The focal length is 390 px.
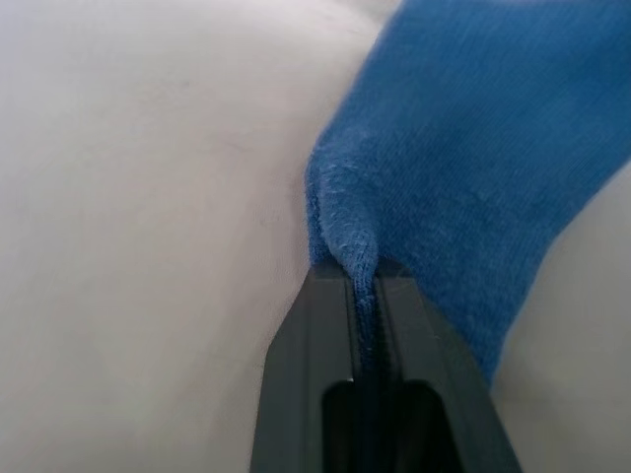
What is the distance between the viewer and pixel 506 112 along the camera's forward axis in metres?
0.120

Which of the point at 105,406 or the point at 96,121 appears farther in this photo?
the point at 96,121

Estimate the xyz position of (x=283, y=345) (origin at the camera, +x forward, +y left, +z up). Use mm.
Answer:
(64, 6, -18)

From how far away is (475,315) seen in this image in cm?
8.8

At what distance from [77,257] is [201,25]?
4.00 inches

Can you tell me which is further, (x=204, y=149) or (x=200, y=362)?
(x=204, y=149)

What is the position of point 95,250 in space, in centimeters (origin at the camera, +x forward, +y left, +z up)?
(10.1, 5.9, -0.3)

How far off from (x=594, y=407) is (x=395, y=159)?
7.4cm

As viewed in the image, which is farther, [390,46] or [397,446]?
[390,46]

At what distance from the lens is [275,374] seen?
0.197ft

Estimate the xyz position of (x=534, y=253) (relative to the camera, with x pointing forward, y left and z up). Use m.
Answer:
(0.097, -0.055, -0.004)

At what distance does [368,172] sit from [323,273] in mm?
35

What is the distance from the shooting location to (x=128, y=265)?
100 mm

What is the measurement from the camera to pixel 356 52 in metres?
0.139

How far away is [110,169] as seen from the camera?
4.50 inches

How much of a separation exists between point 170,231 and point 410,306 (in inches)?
2.68

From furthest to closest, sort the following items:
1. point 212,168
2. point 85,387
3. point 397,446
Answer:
1. point 212,168
2. point 85,387
3. point 397,446

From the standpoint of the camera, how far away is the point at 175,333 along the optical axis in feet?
0.299

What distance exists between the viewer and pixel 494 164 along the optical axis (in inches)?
4.34

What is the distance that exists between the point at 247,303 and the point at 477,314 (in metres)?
0.054

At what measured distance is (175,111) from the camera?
12.6 cm

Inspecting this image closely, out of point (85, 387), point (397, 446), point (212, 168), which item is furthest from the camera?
point (212, 168)

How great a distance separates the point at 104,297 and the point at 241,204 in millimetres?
42
